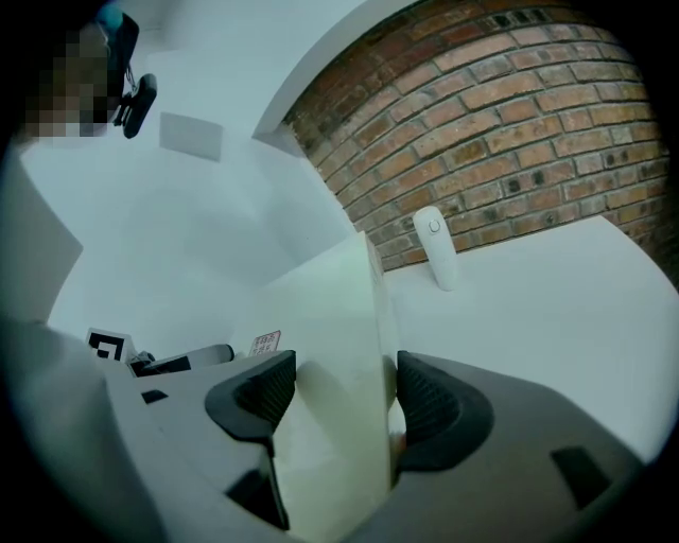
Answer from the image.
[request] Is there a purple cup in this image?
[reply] No
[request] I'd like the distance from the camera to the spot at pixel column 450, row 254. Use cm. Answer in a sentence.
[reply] The range from the camera to the spot at pixel column 450, row 254 is 32 cm.
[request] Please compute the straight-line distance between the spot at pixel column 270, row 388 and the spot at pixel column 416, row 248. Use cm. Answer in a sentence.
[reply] The spot at pixel column 416, row 248 lies at a distance from the spot at pixel column 270, row 388 of about 57 cm.
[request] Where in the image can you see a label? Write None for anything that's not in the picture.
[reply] column 265, row 342
